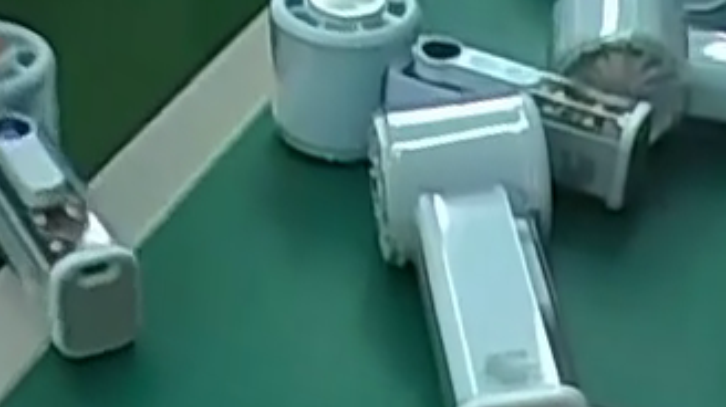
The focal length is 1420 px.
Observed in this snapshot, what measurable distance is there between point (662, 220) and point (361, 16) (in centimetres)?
13.9

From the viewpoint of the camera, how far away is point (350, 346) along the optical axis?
1.689 ft

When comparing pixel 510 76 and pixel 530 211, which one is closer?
pixel 530 211

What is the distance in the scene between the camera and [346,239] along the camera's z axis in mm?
549

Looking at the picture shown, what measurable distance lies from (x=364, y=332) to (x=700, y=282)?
0.146 metres

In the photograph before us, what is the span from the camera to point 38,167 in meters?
0.500

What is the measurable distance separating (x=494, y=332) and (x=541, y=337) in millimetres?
14

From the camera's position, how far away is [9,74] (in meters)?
0.532

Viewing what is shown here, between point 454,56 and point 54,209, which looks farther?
point 454,56

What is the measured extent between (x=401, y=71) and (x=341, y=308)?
0.094 meters

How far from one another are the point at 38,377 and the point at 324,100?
0.150 m

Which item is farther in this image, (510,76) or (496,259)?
(510,76)

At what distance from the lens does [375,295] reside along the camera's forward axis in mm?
530

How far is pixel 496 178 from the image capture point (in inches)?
18.95

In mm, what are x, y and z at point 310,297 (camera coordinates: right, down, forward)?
(-19, 35, 529)

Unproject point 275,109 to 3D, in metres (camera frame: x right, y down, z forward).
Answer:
(-0.034, -0.037, 0.574)

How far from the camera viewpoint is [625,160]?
52.2 cm

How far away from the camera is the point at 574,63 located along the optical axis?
534mm

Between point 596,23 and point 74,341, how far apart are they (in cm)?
24.6

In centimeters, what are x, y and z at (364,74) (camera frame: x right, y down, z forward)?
(0.1, -4.9, 54.3)

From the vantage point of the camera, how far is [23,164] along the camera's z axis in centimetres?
50.2
